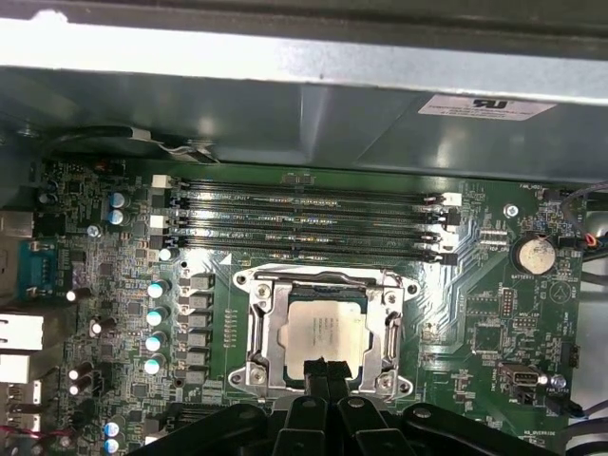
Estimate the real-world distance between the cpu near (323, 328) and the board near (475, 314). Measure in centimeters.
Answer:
Around 8.7 cm
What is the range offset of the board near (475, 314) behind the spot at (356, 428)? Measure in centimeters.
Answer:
Around 11.2 cm
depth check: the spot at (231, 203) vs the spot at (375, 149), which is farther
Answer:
The spot at (231, 203)
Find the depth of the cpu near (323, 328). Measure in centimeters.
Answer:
Around 20.3 cm
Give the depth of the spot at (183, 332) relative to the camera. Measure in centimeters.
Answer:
Around 21.0 cm
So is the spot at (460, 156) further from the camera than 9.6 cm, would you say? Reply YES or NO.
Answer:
YES
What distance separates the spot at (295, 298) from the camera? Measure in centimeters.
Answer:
Around 20.4 cm
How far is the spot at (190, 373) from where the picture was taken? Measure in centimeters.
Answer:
Around 20.4 cm
